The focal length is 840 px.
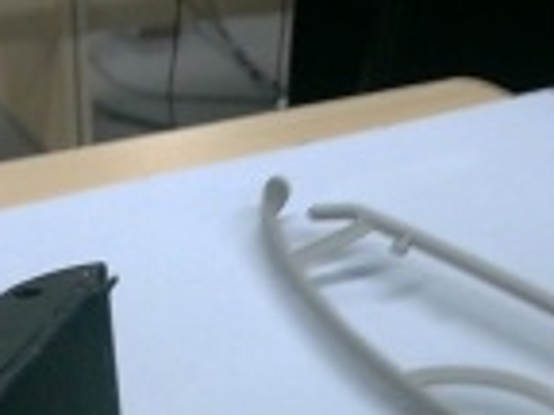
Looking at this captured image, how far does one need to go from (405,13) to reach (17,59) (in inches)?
36.87

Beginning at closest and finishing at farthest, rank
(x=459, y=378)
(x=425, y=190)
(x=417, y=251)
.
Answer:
(x=459, y=378), (x=417, y=251), (x=425, y=190)

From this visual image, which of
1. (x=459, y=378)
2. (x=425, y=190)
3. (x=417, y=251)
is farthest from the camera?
(x=425, y=190)

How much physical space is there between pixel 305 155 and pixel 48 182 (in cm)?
16.8

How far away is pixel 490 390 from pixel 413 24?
1.234m

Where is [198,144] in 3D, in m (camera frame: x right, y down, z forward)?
(-0.055, -0.045, 0.614)

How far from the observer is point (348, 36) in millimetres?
1619

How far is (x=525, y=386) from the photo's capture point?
35.2 cm

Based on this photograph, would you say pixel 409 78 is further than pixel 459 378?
Yes

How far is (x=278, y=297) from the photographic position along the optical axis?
42.6 cm

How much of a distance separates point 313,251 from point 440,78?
114.6 cm

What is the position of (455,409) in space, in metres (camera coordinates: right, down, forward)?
(0.079, 0.089, 0.359)

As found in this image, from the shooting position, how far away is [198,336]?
392mm

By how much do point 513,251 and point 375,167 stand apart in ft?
0.404

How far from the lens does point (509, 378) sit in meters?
0.355

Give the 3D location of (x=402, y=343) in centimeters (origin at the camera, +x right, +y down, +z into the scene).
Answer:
(6.1, 6.6, 39.8)

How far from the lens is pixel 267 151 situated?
570 millimetres

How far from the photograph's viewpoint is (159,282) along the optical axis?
1.410ft

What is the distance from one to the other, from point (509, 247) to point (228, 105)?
1792 millimetres

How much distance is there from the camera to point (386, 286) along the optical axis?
44.2 cm

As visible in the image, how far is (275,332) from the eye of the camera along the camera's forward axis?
15.74 inches
